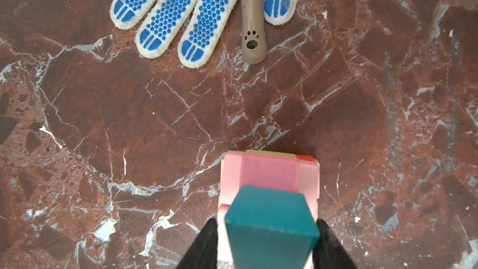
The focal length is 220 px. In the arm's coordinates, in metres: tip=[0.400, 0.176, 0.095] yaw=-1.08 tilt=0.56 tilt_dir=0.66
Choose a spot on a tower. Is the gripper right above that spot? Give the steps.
Tower: at (268, 172)
Where the gripper would land: (260, 229)
Offset right in the picture ≈ 0.001 m
Offset up in the picture ≈ 0.017 m
Picture right, in the arm's axes = (cos(yaw), sin(yaw)) = (cos(-1.08), sin(-1.08)) = (0.471, -0.882)
Picture up, in the arm's axes = (-sin(yaw), cos(yaw)) = (0.882, 0.471)
Move = offset right × picture right + offset up × picture up = 0.001 × (0.471, -0.882) + 0.017 × (0.882, 0.471) = (0.015, 0.007) m
Goal = tip + move = (0.400, 0.176) + (0.015, 0.007) = (0.415, 0.183) m
Length of the move = √(0.015² + 0.007²) = 0.017 m
Lined up (within 0.02 m)? 0.017 < 0.02, so yes
